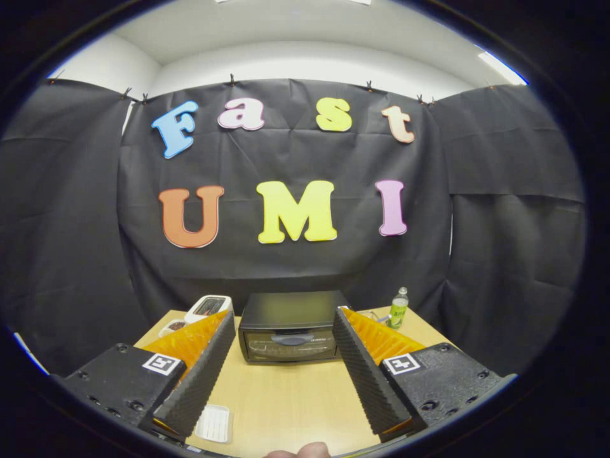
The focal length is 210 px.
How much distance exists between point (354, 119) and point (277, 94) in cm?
47.4

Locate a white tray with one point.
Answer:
(213, 423)

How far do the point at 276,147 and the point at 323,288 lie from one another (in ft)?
2.645

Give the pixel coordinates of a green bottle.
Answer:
(398, 308)

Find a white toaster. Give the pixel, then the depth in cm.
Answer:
(208, 306), 57.4 cm

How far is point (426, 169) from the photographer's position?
1077 millimetres

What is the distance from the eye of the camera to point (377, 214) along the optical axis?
3.282ft

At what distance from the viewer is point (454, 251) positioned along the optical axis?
40.69 inches

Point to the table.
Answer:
(287, 394)

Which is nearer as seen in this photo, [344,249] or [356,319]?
[356,319]

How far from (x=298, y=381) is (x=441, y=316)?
108.9 cm

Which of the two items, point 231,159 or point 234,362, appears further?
point 231,159

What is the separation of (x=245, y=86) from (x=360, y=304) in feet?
5.101

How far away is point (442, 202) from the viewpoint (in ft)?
3.479

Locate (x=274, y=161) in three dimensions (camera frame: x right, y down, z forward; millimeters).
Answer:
(-142, -375, 946)

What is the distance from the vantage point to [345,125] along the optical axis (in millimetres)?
1036

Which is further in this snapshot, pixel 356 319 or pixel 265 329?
pixel 265 329

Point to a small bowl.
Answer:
[173, 326]

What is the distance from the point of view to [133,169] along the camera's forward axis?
785 mm

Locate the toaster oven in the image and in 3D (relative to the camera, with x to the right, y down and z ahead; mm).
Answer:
[290,326], at (-32, 273, 462)

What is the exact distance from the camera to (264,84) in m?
0.957

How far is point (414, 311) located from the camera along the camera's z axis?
102.3cm

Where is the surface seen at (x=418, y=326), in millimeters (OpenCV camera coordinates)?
(478, 442, 673)
